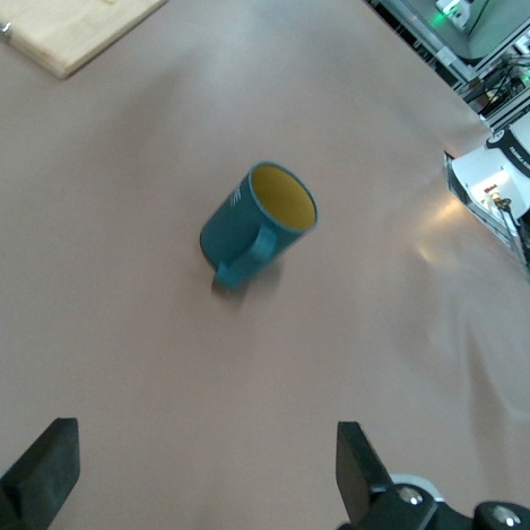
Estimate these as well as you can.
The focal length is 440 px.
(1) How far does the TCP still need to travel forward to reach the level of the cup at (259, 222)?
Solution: Roughly 8.9 in ahead of the tips.
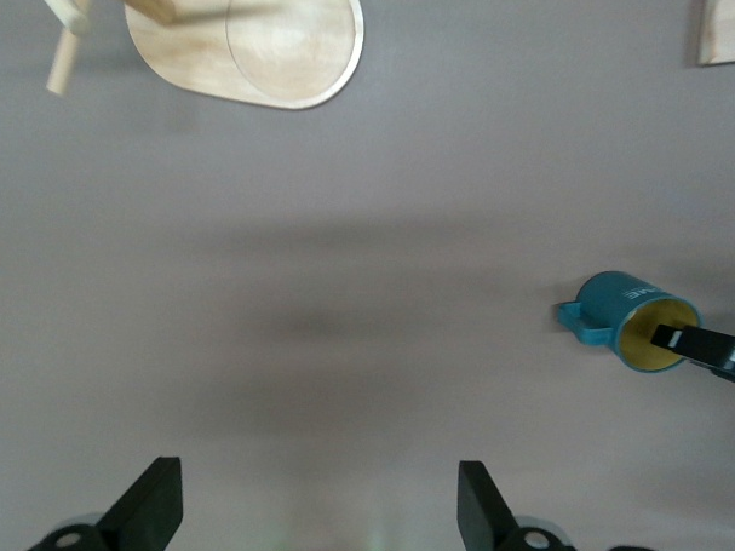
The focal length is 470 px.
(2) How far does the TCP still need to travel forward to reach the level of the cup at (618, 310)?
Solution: Roughly 11.4 in ahead of the tips.
